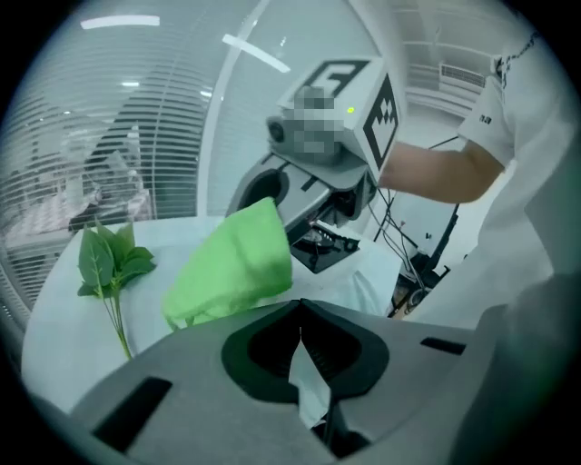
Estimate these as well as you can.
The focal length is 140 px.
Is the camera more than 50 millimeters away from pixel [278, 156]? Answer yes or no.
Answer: Yes
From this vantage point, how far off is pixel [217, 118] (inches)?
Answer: 13.8 inches
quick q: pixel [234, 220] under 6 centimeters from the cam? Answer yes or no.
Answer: No
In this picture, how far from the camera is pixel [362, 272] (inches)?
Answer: 16.1 inches
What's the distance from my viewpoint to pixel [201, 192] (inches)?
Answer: 16.6 inches
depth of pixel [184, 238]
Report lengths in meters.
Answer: 0.319 meters
